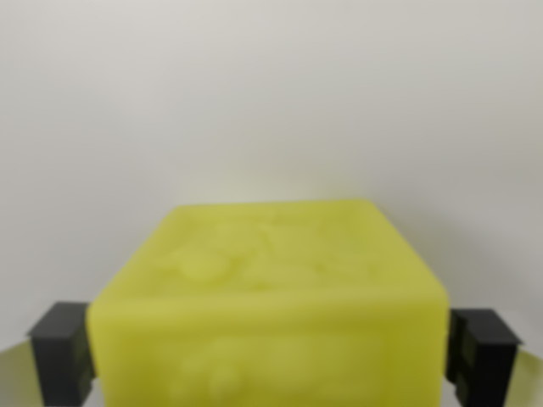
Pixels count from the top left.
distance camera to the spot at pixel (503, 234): 4.3 inches
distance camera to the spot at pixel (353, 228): 3.6 inches
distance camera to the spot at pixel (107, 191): 4.3 inches
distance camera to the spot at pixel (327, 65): 3.9 inches
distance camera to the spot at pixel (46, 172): 4.2 inches
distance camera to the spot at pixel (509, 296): 4.5 inches
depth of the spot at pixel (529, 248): 4.4 inches
